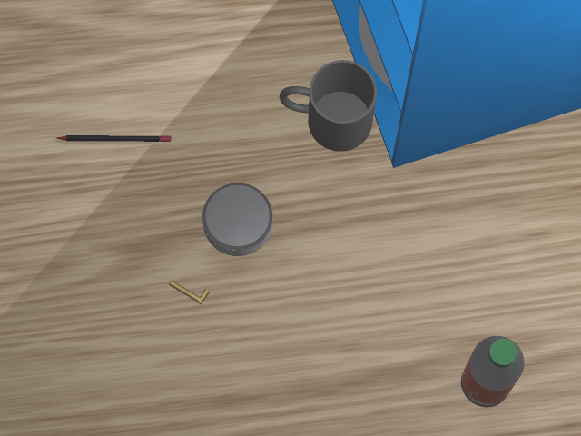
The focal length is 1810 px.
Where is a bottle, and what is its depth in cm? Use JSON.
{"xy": [492, 371], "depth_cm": 202.1}
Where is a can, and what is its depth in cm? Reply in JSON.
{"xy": [237, 219], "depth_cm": 218.3}
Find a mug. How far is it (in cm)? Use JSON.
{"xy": [337, 104], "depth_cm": 225.8}
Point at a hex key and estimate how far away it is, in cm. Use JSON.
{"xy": [190, 293], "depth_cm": 218.6}
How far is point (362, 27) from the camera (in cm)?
226.5
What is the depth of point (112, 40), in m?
2.284
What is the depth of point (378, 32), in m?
2.090
